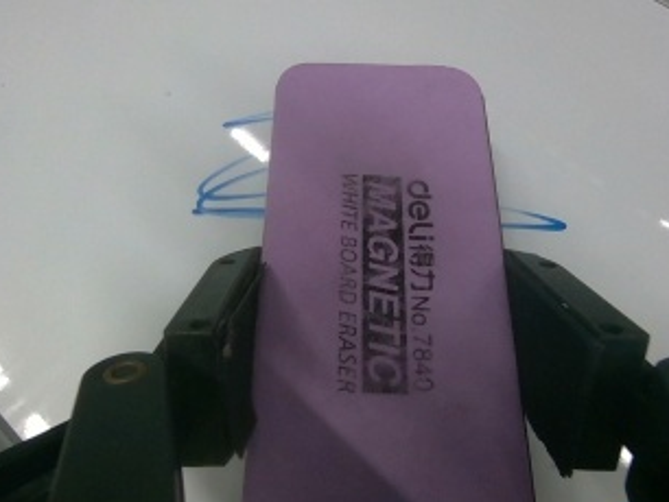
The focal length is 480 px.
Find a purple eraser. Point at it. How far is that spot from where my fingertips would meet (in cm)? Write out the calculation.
Where the fingertips would meet: pixel (370, 298), depth ≈ 11.2 cm
Purple eraser: pixel (388, 444), depth ≈ 7.6 cm
Forward = object depth − fingertip depth = 7.6 − 11.2 = -3.6 cm
Right of the fingertips ≈ 0.0 cm
Down from the fingertips ≈ 2.1 cm
Total distance = √(forward² + right² + down²) = √((-3.6)² + 0.0² + 2.1²) = 4.2 cm
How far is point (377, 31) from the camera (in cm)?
15.7
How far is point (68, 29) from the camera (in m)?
0.15
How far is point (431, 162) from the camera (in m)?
0.09
